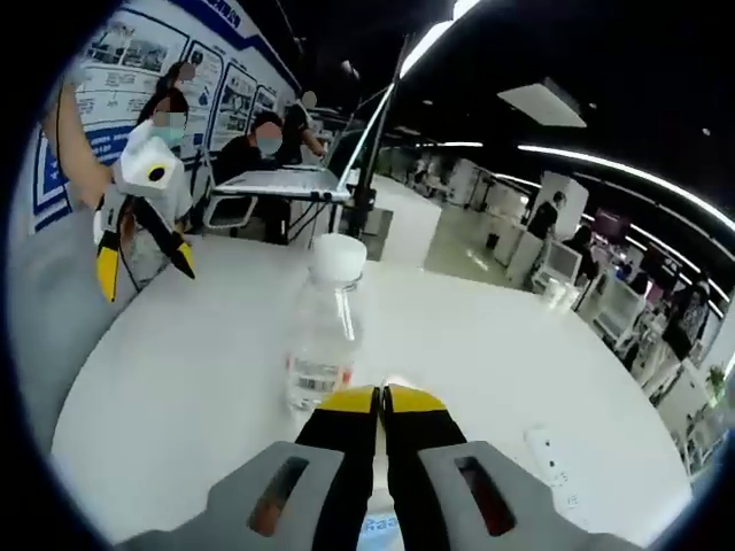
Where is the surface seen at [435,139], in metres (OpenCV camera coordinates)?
(1.258, -3.134, 4.636)

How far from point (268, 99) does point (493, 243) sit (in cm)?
488.1

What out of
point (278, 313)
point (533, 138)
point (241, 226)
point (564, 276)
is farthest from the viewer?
point (533, 138)

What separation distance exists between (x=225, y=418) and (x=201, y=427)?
29mm

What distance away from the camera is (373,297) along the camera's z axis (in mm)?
437

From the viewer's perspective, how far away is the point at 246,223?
4.787 feet

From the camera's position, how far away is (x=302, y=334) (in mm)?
149

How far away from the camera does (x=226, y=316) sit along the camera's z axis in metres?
0.287

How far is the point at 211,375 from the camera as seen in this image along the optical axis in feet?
0.664

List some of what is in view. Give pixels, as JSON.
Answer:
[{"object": "white strip", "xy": [554, 457]}]

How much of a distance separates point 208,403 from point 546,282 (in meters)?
2.678

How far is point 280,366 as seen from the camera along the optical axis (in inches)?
9.87

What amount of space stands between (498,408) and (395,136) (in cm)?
536.3

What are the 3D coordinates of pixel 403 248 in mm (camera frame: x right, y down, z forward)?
(205, -265, 2015)

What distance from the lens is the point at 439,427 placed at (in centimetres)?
6.9

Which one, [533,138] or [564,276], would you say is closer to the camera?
[564,276]

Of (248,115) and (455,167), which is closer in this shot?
(248,115)

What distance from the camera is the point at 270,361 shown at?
0.252m
